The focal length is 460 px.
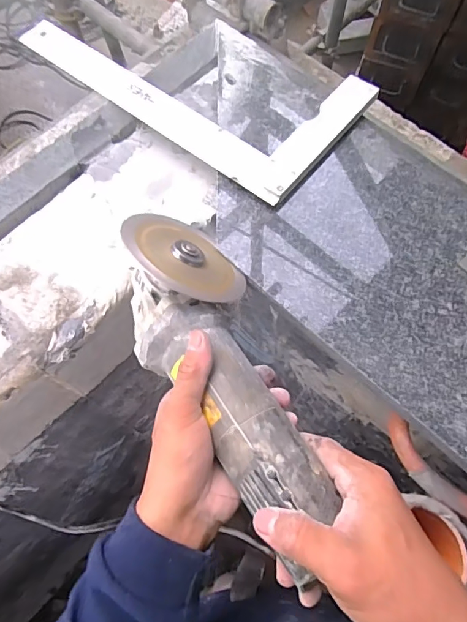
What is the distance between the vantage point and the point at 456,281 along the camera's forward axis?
15.15 inches

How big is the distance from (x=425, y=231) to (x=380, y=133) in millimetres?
114

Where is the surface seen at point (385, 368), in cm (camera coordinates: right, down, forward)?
(11.9, 4.6, 35.9)

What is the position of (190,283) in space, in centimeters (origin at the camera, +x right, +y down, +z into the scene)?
(-3.3, -2.2, 35.1)

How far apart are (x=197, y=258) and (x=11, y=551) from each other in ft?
1.970

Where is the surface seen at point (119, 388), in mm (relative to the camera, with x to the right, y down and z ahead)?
(-142, 97, 568)

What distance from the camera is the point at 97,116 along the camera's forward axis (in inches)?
18.41

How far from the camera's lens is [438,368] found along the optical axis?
0.358 meters

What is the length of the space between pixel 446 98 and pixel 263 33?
947 mm

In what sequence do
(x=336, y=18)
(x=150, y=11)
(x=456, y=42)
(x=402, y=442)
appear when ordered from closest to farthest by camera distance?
(x=402, y=442) < (x=456, y=42) < (x=336, y=18) < (x=150, y=11)

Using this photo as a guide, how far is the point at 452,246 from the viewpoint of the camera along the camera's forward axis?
1.302 feet

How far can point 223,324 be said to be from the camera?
1.162ft

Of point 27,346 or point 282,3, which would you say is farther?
point 282,3

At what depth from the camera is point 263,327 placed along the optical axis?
657mm

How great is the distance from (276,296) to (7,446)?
30.5 centimetres

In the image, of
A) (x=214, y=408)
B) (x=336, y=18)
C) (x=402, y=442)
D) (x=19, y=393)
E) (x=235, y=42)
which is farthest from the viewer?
(x=336, y=18)

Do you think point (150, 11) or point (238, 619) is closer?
point (238, 619)

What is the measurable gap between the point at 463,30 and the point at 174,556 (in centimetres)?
164.5

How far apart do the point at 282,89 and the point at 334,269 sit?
0.208m

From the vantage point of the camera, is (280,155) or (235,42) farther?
(235,42)

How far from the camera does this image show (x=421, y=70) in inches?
60.75

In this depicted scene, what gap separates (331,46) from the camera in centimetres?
176.6

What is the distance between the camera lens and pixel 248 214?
0.413 meters
